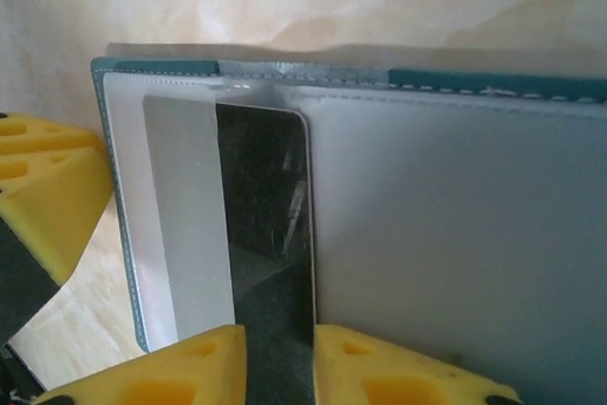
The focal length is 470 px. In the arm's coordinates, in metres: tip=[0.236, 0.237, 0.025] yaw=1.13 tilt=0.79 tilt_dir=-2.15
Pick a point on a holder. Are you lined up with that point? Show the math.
Holder: at (467, 239)
Going straight down, the gripper lands at: (309, 326)
Offset right in the picture ~ 0.028 m
Offset up in the picture ~ 0.031 m
Picture right, in the arm's axes = (cos(yaw), sin(yaw)) = (cos(1.13), sin(1.13)) = (0.427, 0.904)
Picture up, in the arm's axes = (-sin(yaw), cos(yaw)) = (-0.904, 0.427)
Move = offset right * picture right + offset up * picture up = 0.028 * (0.427, 0.904) + 0.031 * (-0.904, 0.427) = (-0.016, 0.039) m
Target = tip + move = (0.236, 0.237) + (-0.016, 0.039) = (0.220, 0.276) m
Distance to move = sqrt((-0.016)**2 + 0.039**2) = 0.042 m
Lined up (within 0.02 m)? 0.042 >= 0.02, so no
